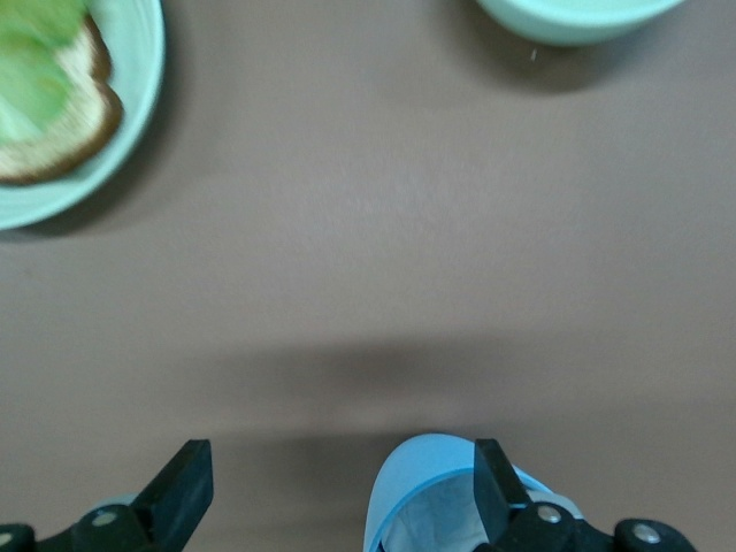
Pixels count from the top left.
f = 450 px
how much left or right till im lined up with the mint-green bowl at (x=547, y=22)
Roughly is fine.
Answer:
right by 9 centimeters
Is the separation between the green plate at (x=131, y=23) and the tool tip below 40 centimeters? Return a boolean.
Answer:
true
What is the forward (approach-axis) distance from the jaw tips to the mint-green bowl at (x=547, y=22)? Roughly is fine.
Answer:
4 centimeters
